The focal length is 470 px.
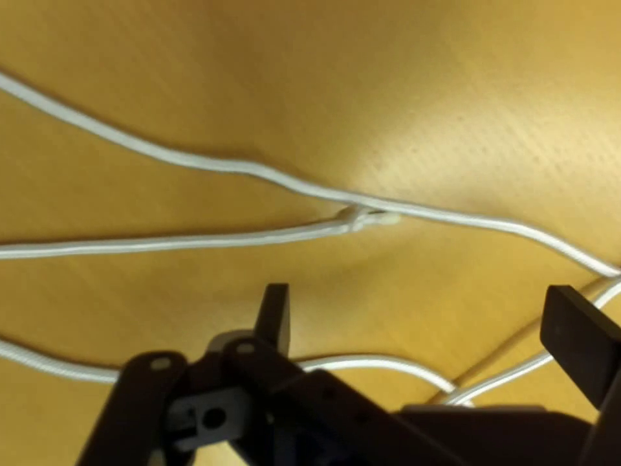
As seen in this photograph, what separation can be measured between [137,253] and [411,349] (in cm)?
15.0

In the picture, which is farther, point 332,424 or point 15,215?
point 15,215

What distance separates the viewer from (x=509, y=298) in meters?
0.254

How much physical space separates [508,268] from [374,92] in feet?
0.383

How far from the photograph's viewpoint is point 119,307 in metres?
0.240

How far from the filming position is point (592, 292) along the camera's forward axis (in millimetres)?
256

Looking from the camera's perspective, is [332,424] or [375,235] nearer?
[332,424]

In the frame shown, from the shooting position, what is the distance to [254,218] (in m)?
0.237

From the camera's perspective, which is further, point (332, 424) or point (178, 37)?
point (178, 37)

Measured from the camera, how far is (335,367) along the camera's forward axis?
0.816ft

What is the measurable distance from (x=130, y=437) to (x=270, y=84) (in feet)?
0.583

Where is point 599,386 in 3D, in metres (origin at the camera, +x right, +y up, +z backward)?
(0.079, -0.042, -0.126)

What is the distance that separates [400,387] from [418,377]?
11mm

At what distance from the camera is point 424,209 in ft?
0.785

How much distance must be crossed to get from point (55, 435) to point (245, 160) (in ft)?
0.560

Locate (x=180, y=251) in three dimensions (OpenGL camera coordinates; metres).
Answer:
(-0.064, -0.009, -0.237)

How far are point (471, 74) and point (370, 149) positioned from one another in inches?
2.47

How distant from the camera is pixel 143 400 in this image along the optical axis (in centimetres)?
9.6

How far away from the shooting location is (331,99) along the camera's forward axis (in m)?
0.231

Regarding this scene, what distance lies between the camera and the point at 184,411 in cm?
10.8

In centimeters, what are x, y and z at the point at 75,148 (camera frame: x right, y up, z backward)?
(-11.0, 4.0, -22.7)
